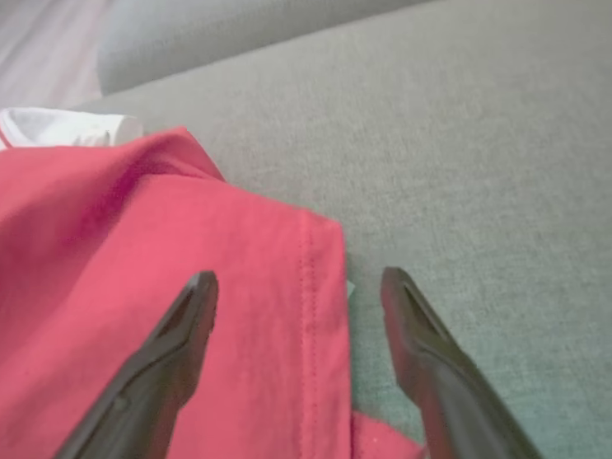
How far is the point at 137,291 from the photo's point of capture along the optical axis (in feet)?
0.504

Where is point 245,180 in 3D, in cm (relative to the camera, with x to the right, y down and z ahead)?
(-3.4, -2.7, 23.0)

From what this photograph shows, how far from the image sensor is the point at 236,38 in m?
0.503

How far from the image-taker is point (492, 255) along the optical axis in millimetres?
170

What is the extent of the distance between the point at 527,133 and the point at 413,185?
0.209 ft

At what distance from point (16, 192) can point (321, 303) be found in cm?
15.9

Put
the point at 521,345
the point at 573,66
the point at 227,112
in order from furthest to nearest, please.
the point at 227,112
the point at 573,66
the point at 521,345

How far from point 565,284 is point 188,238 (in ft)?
0.487

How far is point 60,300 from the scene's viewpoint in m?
0.182

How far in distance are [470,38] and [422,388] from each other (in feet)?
0.864

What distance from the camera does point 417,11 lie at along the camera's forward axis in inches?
12.78

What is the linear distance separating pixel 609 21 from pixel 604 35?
1.9 cm

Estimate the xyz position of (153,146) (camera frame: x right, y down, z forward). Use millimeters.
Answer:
(-70, -38, 186)

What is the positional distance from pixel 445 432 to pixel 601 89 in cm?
22.2

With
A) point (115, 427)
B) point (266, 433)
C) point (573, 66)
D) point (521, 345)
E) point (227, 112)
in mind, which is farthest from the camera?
point (227, 112)

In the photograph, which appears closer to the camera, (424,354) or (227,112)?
(424,354)

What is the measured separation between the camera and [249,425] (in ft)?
0.422

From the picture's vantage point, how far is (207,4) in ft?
1.674

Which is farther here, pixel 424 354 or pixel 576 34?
pixel 576 34

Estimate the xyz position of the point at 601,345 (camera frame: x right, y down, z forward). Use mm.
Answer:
(104, 41, 142)

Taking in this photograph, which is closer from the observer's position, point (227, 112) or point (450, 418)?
point (450, 418)

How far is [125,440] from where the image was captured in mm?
62

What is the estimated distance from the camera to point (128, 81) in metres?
0.540
